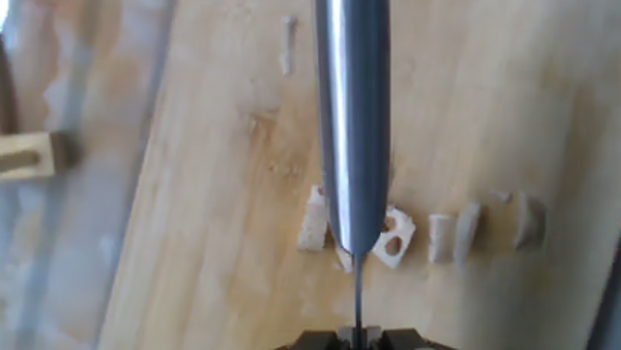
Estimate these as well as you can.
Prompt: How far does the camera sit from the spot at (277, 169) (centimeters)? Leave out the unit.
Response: 33.7

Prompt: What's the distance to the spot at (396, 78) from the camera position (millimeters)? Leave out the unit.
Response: 325

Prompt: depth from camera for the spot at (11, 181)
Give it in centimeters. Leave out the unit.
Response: 36.8

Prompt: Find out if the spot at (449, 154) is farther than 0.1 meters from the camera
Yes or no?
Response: Yes

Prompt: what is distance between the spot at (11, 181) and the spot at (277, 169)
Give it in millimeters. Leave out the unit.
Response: 139

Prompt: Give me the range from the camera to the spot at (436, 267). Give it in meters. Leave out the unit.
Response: 0.337

